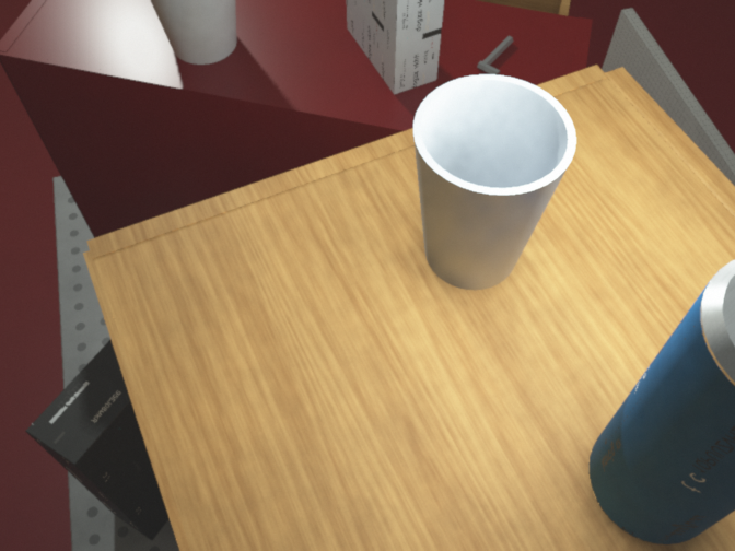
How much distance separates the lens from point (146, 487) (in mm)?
826

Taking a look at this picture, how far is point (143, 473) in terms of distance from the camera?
806 mm

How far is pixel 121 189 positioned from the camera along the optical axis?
0.780m

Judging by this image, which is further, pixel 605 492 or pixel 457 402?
pixel 457 402

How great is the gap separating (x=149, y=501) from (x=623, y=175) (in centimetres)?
67.0

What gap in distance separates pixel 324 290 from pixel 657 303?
0.525 feet

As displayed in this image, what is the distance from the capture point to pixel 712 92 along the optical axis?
227.3 cm

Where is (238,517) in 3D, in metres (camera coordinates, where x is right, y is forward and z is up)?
(-0.051, 0.300, -0.097)

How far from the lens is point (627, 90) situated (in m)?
0.431

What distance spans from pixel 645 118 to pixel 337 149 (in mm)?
289

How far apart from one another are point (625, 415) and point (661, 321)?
10.2 cm

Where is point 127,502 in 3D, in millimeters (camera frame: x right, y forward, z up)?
(-255, 803, -241)

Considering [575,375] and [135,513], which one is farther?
[135,513]

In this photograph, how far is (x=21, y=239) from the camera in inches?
77.87

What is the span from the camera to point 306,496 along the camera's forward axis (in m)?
0.304

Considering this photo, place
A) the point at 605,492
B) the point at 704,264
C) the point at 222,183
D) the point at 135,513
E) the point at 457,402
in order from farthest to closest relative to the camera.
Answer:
the point at 135,513
the point at 222,183
the point at 704,264
the point at 457,402
the point at 605,492

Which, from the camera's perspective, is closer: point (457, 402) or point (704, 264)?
point (457, 402)

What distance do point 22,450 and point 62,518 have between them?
0.191 metres

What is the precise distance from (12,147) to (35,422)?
5.550 ft

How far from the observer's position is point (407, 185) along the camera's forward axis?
0.393 m

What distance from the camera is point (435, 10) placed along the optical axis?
1.872ft

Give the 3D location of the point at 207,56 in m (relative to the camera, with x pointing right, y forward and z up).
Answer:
(-0.136, 0.637, 0.186)

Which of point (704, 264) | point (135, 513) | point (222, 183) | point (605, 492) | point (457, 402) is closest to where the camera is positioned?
point (605, 492)
